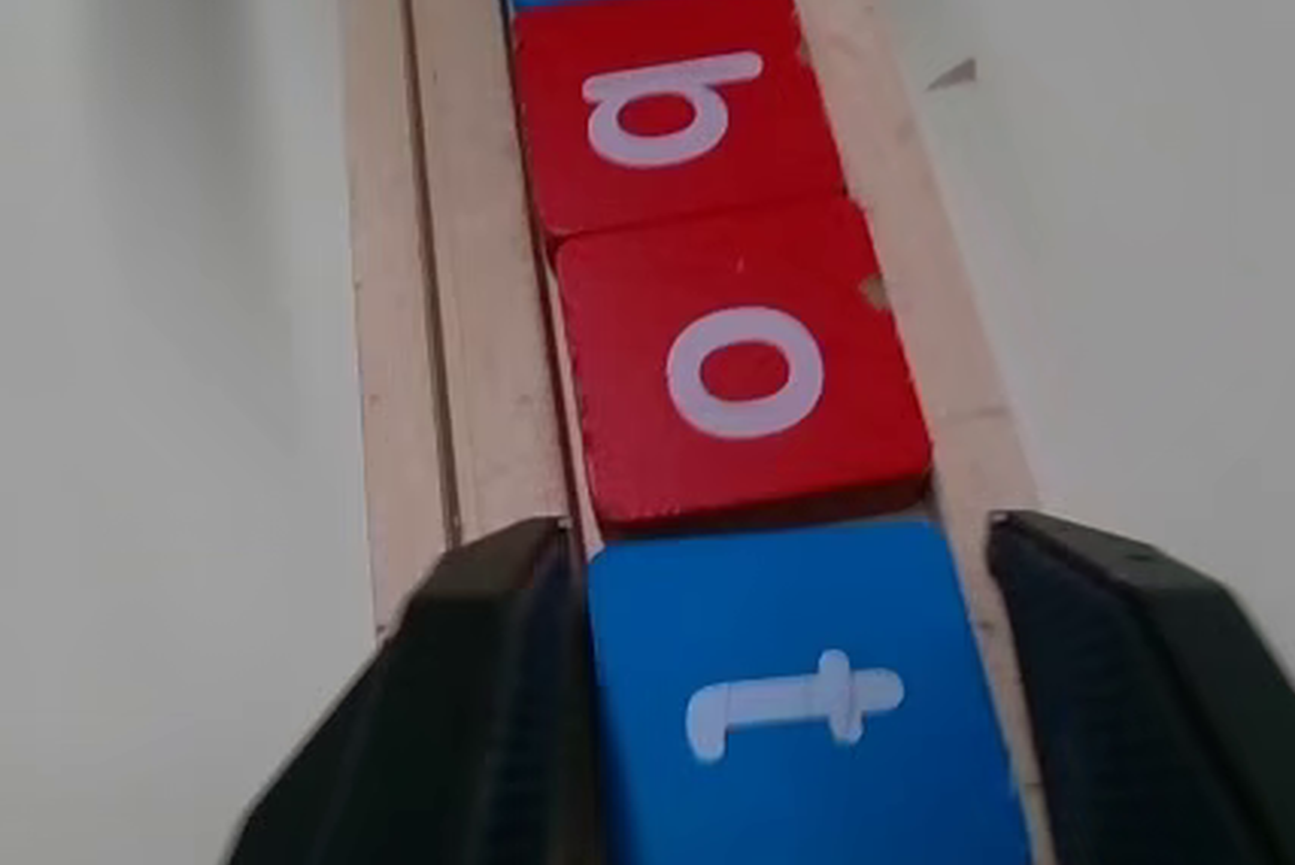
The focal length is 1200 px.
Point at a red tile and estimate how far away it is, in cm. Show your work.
Location: (735, 350)
Edges: (579, 395), (899, 347)
Span in the image = √((899 - 579)² + (395 - 347)²) = 324 px
Physical span ≈ 2.9 cm
Distance from the camera = focal length · physical span / span in the image = 1200 · 2.9 / 324 = 10.7 cm
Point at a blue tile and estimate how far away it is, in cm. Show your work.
Location: (771, 808)
Edges: (603, 750), (993, 715)
Span in the image = √((993 - 603)² + (750 - 715)²) = 392 px
Physical span ≈ 3.1 cm
Distance from the camera = focal length · physical span / span in the image = 1200 · 3.1 / 392 = 9.5 cm
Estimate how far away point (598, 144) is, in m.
0.119
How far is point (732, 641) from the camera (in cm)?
9.8
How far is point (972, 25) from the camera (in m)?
0.140
